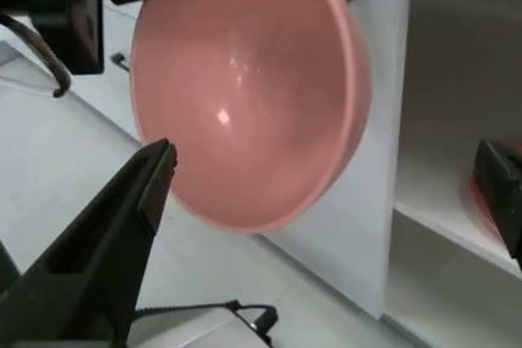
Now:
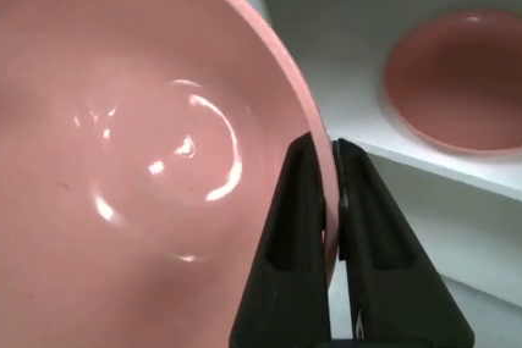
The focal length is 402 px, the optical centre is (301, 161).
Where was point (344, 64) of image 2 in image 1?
[435, 159]
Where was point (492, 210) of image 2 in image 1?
out of view
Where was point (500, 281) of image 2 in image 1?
out of view
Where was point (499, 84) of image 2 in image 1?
out of view
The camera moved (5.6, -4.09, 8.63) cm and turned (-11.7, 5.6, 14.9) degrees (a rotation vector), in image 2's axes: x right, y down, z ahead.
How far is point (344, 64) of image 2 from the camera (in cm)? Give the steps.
Match in image 1: (435, 159)
Lens distortion: small
Corrected for the turn = (435, 159) rotated by (11.7, -5.6, -14.9) degrees = (381, 48)
Parallax in x = 381 - 344 = 37 px
Pixels from centre = 381 - 301 = 80 px
Depth = (focal length * move right - pixels from centre * move ahead) / parallax = (402 * 5.6 - 80 * 8.63) / 37 = (2251.2 - 690.4) / 37 = 1560.8 / 37 = 42.2 cm
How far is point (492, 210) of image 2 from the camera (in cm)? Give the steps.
Match in image 1: out of view, so can't triangulate
Depth by eye ~ 59.1 cm
